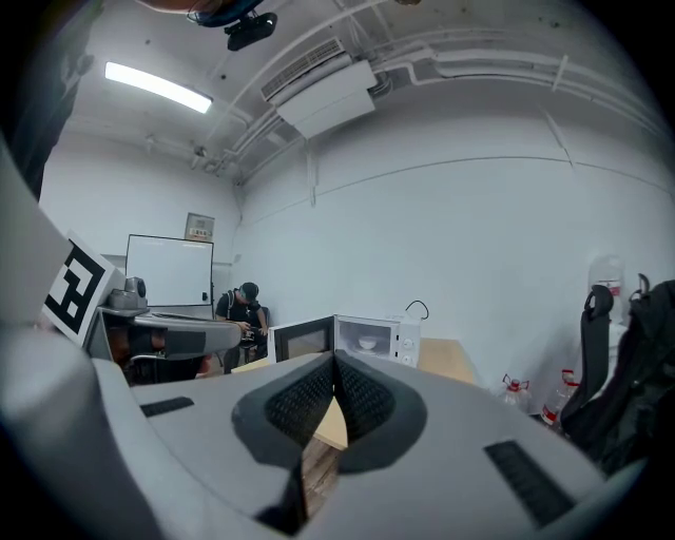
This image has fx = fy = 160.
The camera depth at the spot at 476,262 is 0.87 metres.
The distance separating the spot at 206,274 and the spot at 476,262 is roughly 2.84 metres.
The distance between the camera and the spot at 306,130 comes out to 1.38 metres.
